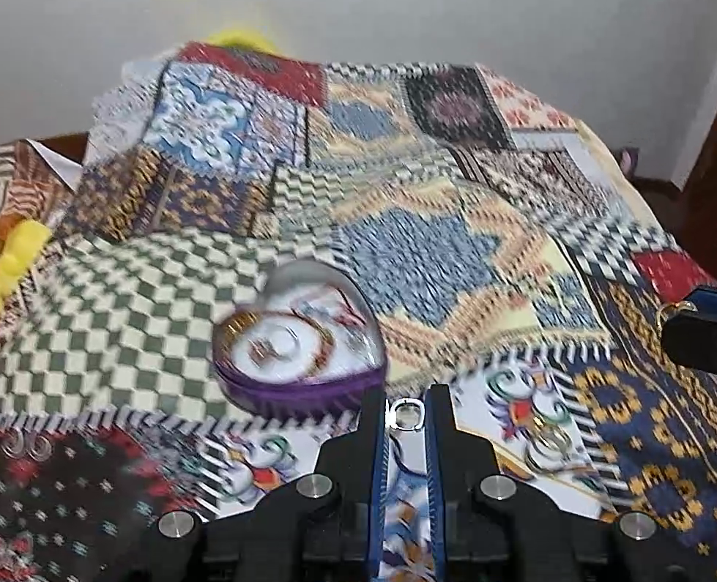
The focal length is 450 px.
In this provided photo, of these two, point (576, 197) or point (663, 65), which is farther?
point (663, 65)

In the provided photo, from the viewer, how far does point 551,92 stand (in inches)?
58.32

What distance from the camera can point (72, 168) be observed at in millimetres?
738

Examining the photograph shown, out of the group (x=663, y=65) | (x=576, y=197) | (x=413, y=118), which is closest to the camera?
(x=576, y=197)

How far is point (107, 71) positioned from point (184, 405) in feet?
4.550

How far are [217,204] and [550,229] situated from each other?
32.3cm

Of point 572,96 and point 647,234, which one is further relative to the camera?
point 572,96

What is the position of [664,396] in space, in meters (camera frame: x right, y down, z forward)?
(0.181, 0.064, 0.218)

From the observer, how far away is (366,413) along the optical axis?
0.106m

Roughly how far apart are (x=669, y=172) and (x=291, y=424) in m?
2.368

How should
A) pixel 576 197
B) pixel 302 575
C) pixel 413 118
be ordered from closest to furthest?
1. pixel 302 575
2. pixel 576 197
3. pixel 413 118

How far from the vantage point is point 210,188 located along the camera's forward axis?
45.6 cm

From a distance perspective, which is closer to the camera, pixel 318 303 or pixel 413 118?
pixel 318 303

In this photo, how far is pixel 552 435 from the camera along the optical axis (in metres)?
0.201

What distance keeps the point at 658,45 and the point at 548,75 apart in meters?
0.562

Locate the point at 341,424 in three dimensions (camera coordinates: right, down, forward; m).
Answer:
(-0.010, 0.075, 0.246)

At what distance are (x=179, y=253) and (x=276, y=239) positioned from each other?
8.7 cm

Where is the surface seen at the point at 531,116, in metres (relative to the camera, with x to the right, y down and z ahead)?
(0.281, -0.291, 0.666)

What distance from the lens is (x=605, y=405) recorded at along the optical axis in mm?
214

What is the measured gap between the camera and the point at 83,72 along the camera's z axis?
3.710ft

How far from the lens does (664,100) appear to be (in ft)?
5.040

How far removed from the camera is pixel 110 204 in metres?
0.401

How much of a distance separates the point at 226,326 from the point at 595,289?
25.5cm
